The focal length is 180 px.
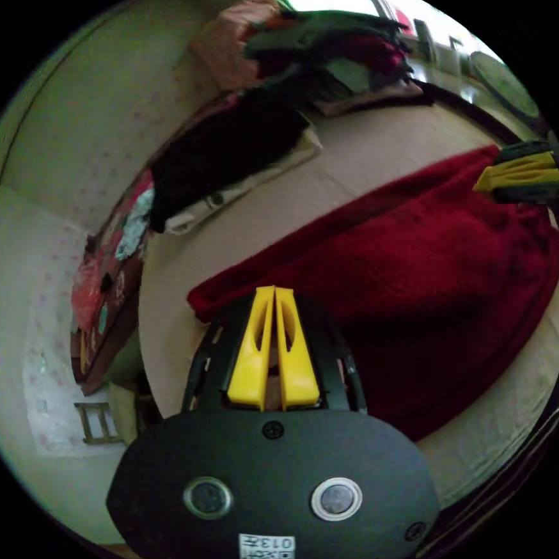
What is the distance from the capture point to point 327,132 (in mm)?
288

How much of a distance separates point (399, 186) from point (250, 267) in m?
0.21

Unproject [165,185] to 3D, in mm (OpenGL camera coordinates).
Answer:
(-223, 189, -286)

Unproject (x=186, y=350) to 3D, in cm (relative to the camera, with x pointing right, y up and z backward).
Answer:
(-15.6, -11.8, -26.1)

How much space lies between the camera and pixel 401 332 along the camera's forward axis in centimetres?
12.7

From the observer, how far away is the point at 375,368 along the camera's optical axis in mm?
126

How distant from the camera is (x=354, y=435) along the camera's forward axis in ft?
0.13

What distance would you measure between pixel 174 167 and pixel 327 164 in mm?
297

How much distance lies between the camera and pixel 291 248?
21.3 cm

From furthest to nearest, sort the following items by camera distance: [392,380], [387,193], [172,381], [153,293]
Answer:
1. [153,293]
2. [172,381]
3. [387,193]
4. [392,380]

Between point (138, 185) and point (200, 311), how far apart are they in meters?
1.87

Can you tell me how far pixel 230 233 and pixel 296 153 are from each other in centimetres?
18.5

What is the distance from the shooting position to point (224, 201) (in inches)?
12.08

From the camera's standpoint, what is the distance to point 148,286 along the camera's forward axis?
0.38m

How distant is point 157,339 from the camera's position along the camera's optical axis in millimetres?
305

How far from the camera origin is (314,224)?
0.674 ft

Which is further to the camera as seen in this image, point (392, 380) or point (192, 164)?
point (192, 164)

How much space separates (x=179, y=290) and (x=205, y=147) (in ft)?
0.92

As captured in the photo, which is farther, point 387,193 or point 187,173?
point 187,173

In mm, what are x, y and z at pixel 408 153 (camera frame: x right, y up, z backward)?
(209, 206, -205)

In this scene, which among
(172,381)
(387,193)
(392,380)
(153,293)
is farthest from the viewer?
(153,293)

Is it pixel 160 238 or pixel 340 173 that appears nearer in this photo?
pixel 340 173

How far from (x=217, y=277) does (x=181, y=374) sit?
184 millimetres
